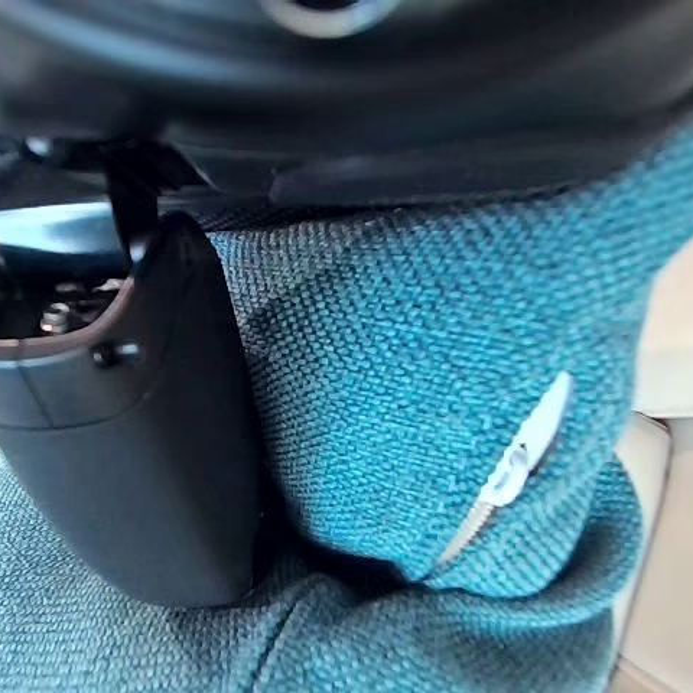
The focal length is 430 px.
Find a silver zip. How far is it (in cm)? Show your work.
Pixel: (508, 480)
Edges: (463, 551), (572, 377)
Size in the image = √((572 - 463)² + (551 - 377)²) = 205 px
Actual size ≈ 2.9 cm
Distance from the camera = focal length · actual size / size in the image = 430 · 2.9 / 205 = 6.1 cm
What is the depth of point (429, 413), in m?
0.061
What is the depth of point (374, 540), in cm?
6.5
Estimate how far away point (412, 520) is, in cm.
6.2
